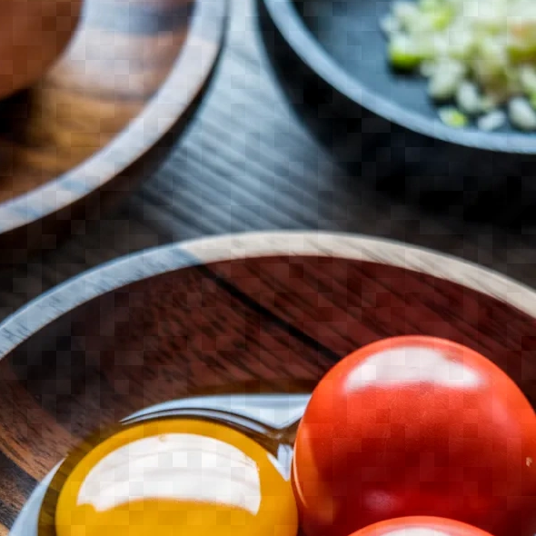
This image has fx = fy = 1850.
<question>What depth would a depth sensor at the camera report for the cracked raw egg seen at (176, 517)? Measure in centimeters. Round it.</question>
<answer>I'd say 31 cm.</answer>
